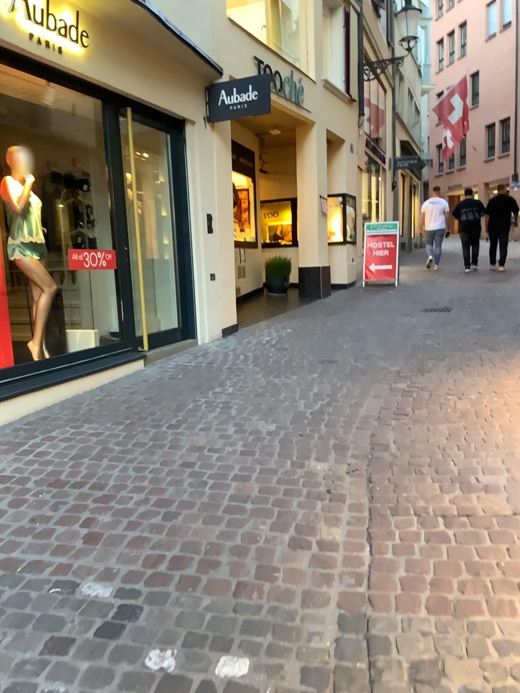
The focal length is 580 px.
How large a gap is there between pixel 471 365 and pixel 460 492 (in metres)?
2.25

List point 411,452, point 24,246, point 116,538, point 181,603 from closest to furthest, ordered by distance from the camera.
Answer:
point 181,603, point 116,538, point 411,452, point 24,246

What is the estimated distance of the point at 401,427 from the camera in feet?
11.4

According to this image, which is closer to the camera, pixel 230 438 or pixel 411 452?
pixel 411 452

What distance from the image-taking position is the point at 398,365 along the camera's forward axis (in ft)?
15.9

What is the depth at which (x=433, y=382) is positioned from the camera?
4.32m

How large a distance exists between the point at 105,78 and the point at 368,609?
4.36m

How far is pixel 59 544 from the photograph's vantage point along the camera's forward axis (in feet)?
7.59

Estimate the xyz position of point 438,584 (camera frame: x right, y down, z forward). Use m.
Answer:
(0.62, 0.85, 1.99)

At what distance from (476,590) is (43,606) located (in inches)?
57.2

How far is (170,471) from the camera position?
2.96 meters

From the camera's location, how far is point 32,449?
328 cm

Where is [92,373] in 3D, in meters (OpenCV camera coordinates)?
(-1.32, 0.28, 4.58)

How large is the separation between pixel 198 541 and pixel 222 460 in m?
0.80

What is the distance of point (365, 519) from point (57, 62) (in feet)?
12.2

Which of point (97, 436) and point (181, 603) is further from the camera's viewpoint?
point (97, 436)

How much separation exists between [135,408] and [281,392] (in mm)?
1061

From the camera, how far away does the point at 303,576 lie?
2.09m

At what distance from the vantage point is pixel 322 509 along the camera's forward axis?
8.42ft

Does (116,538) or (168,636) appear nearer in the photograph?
(168,636)

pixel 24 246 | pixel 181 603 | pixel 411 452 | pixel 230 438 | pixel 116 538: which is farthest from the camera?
pixel 24 246

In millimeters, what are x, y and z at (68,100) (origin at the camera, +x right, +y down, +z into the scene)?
(-1509, -1886, 4559)

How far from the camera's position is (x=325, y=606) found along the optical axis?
192 cm
